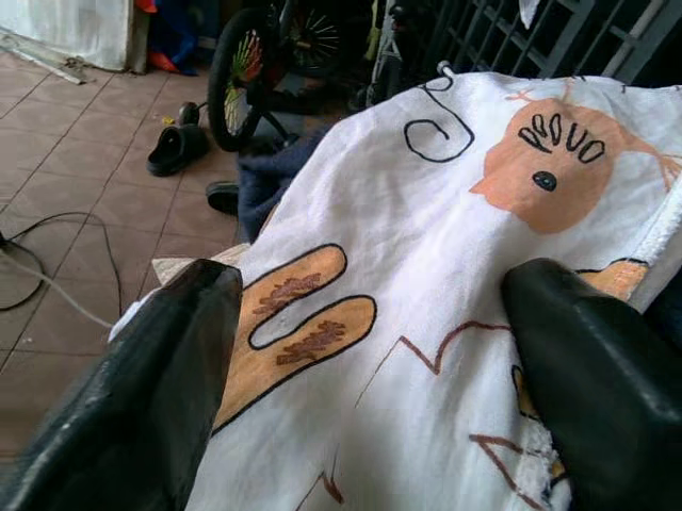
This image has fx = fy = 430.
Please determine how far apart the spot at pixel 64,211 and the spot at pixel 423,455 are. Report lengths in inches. ~46.7 in
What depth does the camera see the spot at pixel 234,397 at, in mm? ~103 mm
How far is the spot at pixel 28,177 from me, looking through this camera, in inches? ~43.1 in
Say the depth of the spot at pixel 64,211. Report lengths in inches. ~41.1 in
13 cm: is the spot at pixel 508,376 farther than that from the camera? no
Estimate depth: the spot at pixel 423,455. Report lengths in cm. ~8.4 cm
